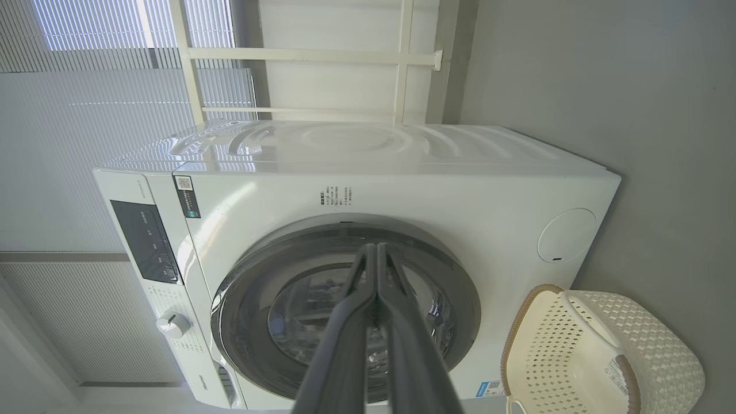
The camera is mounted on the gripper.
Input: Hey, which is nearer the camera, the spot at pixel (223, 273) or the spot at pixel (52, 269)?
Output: spot at pixel (223, 273)
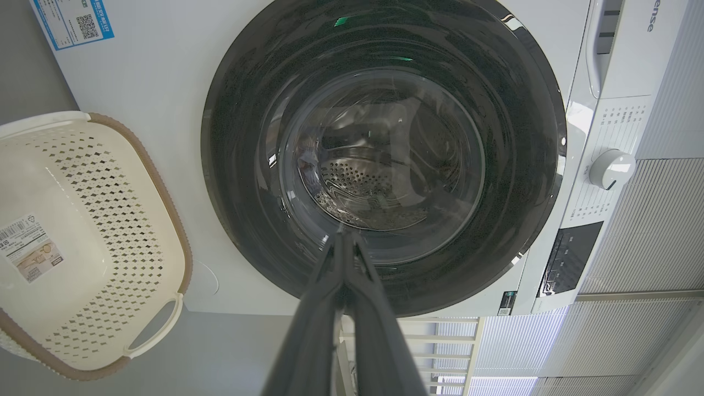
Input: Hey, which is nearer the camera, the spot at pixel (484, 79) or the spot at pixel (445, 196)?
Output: spot at pixel (484, 79)
